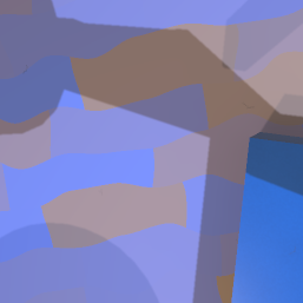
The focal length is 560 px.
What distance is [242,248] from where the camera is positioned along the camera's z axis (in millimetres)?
174

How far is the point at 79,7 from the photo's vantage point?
205 millimetres

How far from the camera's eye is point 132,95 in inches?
7.95

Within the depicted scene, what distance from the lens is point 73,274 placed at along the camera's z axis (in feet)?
0.72

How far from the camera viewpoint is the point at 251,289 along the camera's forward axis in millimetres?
175
